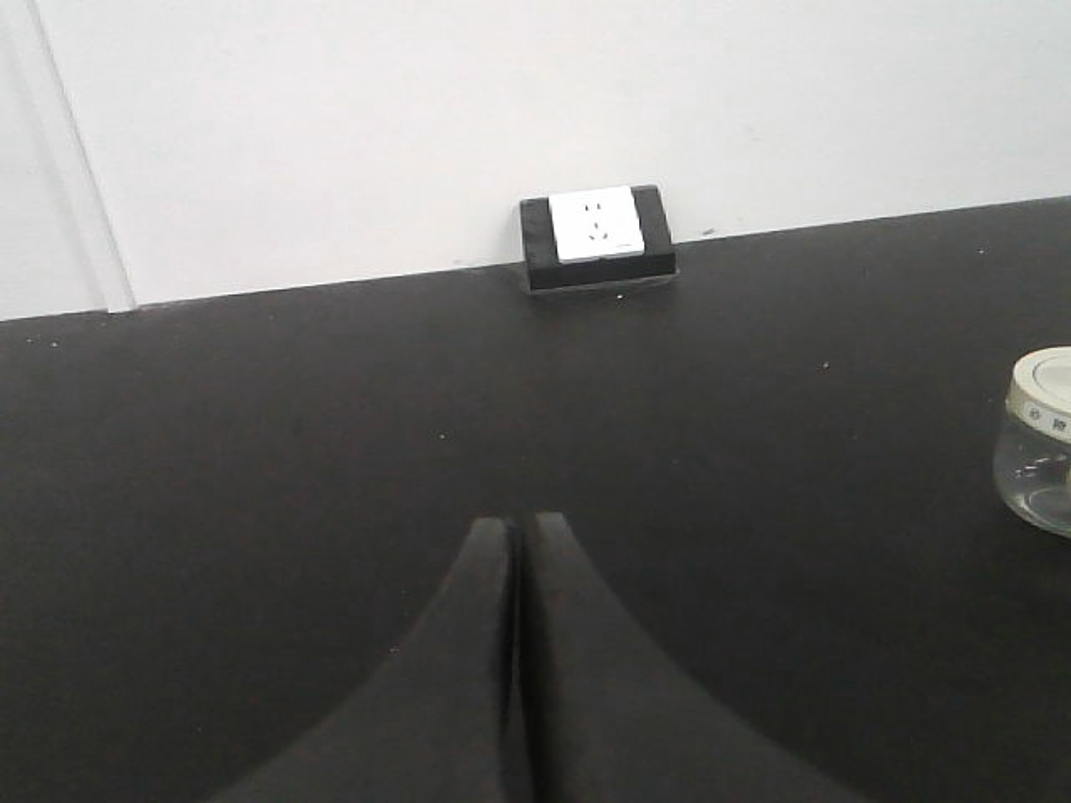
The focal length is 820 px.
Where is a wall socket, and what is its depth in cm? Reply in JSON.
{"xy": [596, 221], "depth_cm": 82.9}
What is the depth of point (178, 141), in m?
0.819
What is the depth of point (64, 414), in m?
0.682
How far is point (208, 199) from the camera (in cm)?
84.7
